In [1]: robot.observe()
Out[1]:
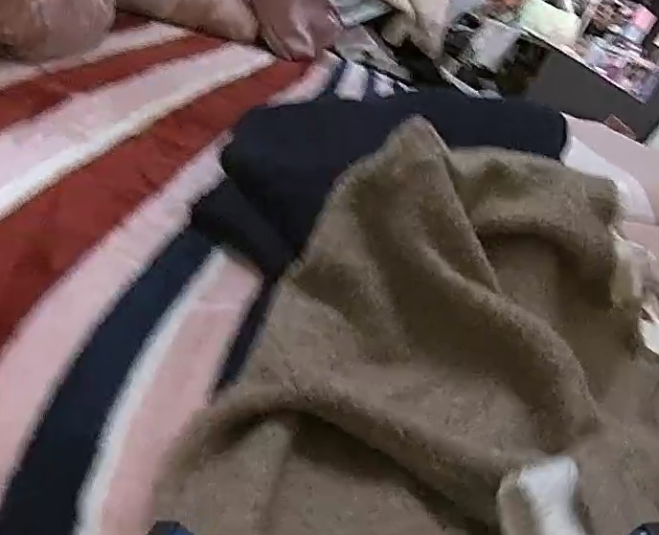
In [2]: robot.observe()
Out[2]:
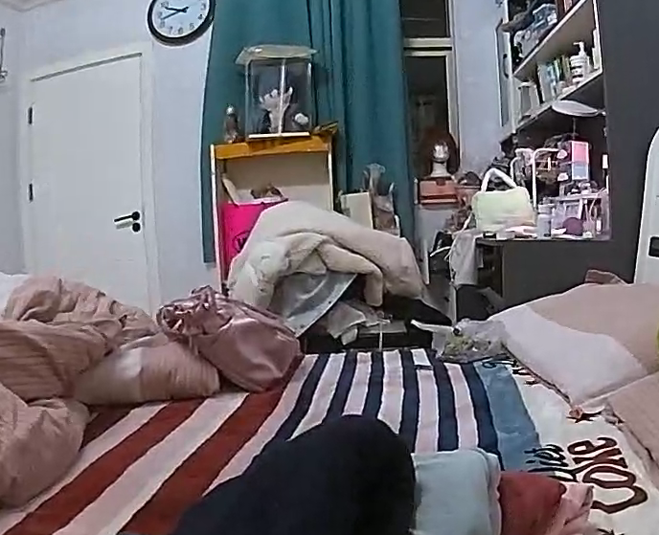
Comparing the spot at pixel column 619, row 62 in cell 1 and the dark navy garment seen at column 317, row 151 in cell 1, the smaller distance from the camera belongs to the dark navy garment seen at column 317, row 151 in cell 1.
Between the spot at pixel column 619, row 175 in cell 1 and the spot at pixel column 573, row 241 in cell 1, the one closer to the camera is the spot at pixel column 573, row 241 in cell 1.
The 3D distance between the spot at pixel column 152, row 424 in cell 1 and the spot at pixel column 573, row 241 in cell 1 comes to 28.1 cm.
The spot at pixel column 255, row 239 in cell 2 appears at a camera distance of 217.9 cm.
